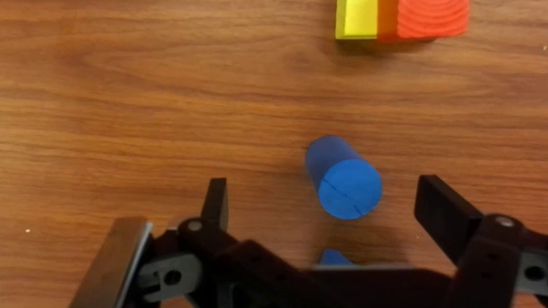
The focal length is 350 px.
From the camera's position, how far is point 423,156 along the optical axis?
23.0cm

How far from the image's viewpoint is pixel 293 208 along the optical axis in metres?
0.238

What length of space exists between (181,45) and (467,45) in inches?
6.91

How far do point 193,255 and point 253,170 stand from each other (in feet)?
0.423

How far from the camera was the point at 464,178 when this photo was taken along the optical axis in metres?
0.233

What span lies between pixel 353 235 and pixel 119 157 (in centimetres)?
16.7

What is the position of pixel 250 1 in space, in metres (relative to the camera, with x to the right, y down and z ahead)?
(-0.014, -0.093, 0.210)

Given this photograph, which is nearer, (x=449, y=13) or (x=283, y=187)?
(x=449, y=13)

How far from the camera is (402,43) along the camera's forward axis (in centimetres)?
21.5

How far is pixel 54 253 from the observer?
0.815 feet

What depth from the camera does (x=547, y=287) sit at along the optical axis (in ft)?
0.381

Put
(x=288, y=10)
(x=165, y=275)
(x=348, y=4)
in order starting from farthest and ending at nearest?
(x=288, y=10), (x=348, y=4), (x=165, y=275)

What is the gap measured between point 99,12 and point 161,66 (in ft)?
0.162

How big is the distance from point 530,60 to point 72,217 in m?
0.315

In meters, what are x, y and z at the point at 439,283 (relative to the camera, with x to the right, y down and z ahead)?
(0.043, 0.033, 0.091)

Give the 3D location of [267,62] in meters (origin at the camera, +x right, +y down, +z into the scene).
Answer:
(-0.004, -0.058, 0.218)

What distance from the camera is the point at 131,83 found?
22.1 cm

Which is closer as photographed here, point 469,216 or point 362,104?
point 469,216

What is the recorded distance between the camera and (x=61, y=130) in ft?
0.748

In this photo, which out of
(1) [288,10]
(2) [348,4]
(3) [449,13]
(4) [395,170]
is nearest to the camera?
(3) [449,13]

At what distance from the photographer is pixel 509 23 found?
0.693 ft

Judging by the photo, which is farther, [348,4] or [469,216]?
[348,4]

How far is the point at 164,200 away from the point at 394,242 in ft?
0.526
